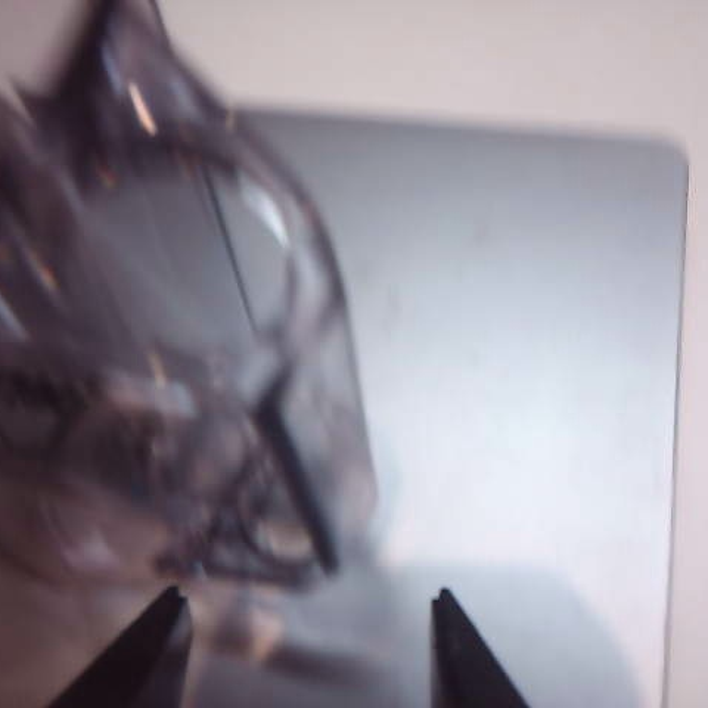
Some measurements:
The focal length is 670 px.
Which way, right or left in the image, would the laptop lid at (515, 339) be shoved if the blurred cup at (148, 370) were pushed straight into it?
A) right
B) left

A

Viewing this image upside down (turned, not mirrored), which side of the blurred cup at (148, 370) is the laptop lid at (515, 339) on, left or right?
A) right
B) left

B

